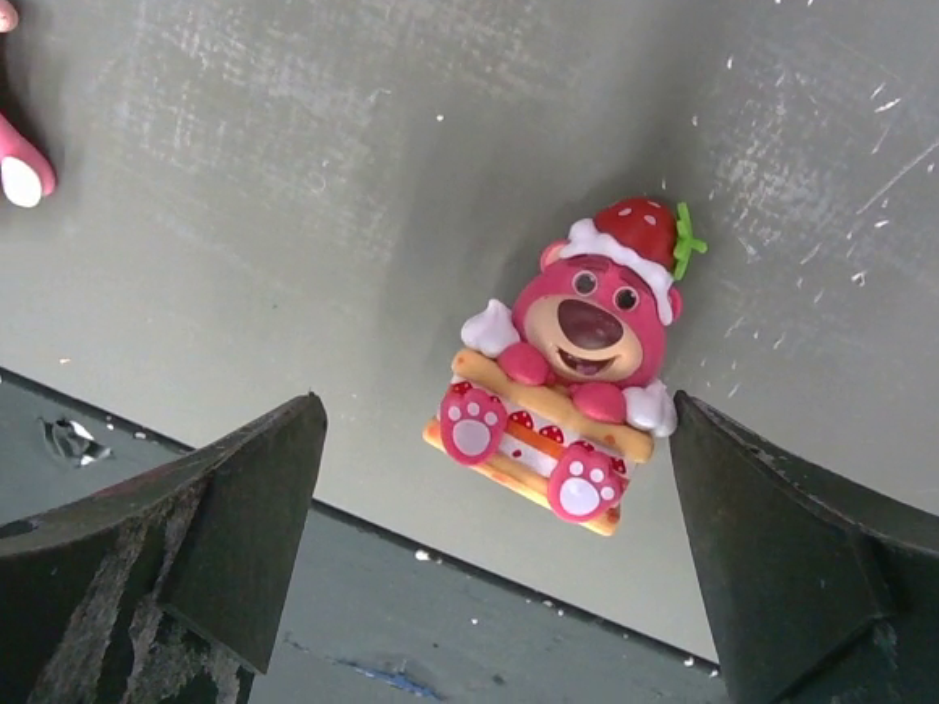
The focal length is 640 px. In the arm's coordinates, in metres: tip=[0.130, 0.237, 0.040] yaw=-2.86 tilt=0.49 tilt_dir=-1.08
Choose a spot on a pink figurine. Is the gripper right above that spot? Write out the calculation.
Pink figurine: pixel (28, 177)
Going straight down, the gripper lands at: (495, 407)
Offset right in the picture ≈ -0.124 m
Offset up in the picture ≈ 0.047 m
Picture right, in the arm's axes = (cos(yaw), sin(yaw)) = (cos(-2.86), sin(-2.86)) = (-0.961, -0.278)
Picture up, in the arm's axes = (-sin(yaw), cos(yaw)) = (0.278, -0.961)
Move = offset right × picture right + offset up × picture up = -0.124 × (-0.961, -0.278) + 0.047 × (0.278, -0.961) = (0.132, -0.011) m
New position = tip + move = (0.130, 0.237) + (0.132, -0.011) = (0.262, 0.226) m
Distance to move = √(0.132² + (-0.011)²) = 0.132 m
Lined up (within 0.02 m)? 0.132 ≥ 0.02, so no
